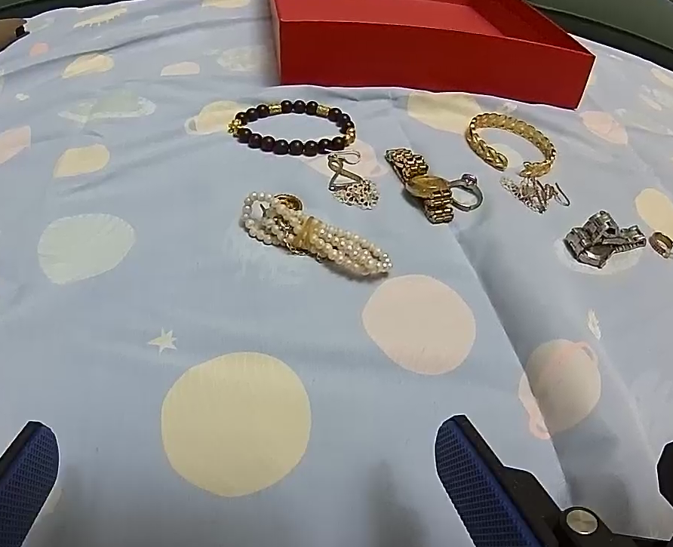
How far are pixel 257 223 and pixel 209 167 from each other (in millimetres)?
52

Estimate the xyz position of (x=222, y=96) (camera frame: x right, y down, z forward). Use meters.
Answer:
(-0.071, -0.117, 0.286)

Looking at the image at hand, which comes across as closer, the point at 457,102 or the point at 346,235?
the point at 346,235

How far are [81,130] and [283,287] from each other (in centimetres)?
18.3

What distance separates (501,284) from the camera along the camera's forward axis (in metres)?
0.20

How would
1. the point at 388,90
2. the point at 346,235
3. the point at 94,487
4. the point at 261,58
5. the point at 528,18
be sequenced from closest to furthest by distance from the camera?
the point at 94,487 < the point at 346,235 < the point at 388,90 < the point at 261,58 < the point at 528,18

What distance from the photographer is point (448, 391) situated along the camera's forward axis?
16.7 cm

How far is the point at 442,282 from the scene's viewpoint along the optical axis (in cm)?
20.1

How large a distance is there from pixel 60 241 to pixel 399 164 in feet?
0.58

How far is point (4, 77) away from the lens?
313 millimetres

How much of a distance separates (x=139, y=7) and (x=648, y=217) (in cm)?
49.9

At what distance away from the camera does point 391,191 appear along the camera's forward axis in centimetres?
23.7

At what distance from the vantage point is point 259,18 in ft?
1.28

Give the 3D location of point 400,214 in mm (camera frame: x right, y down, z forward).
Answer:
(31, -28, 226)

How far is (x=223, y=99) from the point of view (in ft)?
0.93

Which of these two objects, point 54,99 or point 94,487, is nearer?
point 94,487

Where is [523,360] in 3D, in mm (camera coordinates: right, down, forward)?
(77, 34, 177)

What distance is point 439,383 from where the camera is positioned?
0.17 metres

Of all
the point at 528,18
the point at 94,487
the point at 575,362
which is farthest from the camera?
the point at 528,18

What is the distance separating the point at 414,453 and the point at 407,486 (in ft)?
0.04

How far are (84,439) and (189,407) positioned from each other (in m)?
0.04

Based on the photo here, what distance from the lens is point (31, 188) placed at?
0.22 m

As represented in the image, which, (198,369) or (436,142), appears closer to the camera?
(198,369)
